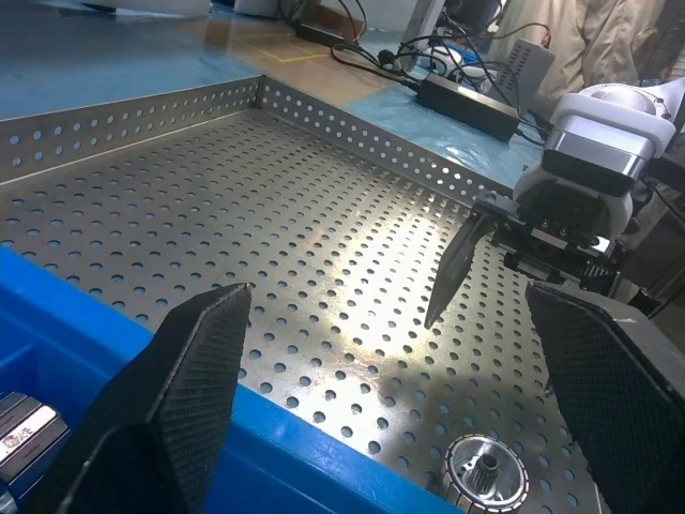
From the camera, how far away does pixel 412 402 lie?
0.228 metres

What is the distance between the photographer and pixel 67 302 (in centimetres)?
14.2

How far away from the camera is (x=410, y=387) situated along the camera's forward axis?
23.7 centimetres

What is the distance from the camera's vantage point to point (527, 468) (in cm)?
21.8

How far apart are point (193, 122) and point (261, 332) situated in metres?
0.282

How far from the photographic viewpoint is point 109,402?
62 millimetres

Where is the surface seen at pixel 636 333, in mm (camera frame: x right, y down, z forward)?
(50, 13, 71)

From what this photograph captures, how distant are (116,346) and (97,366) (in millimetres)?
11

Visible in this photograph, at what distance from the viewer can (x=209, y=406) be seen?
0.076 m

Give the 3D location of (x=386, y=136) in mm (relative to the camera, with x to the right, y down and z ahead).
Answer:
(54, -149, 502)

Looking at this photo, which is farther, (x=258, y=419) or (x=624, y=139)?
(x=624, y=139)

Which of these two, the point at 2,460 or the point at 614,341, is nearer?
the point at 614,341

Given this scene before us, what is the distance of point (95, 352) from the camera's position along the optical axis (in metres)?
0.138

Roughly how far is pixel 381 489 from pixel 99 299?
0.568ft

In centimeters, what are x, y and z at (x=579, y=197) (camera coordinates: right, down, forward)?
(12.4, -3.3, 21.7)

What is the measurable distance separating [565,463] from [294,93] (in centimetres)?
46.6

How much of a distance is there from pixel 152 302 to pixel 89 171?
0.143 meters

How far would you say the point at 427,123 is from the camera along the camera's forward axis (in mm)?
743

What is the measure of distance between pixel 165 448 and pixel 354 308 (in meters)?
0.220

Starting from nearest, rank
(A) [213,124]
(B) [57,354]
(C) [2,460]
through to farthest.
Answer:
(C) [2,460] → (B) [57,354] → (A) [213,124]

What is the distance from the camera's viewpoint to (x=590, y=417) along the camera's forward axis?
3.02 inches

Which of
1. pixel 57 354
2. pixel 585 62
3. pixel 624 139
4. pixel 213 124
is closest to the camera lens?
pixel 57 354
